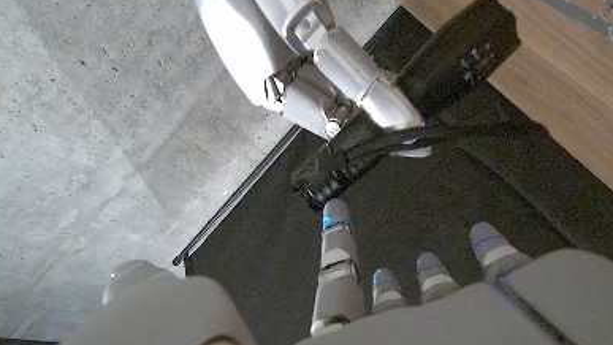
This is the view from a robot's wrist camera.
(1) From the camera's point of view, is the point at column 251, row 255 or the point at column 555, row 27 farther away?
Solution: point at column 251, row 255
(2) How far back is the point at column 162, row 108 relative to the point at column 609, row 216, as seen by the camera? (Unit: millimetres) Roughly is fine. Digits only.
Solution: 454
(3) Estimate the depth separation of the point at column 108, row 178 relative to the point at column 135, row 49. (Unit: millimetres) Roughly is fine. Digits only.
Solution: 156
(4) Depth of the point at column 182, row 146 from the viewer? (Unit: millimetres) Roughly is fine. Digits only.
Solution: 982
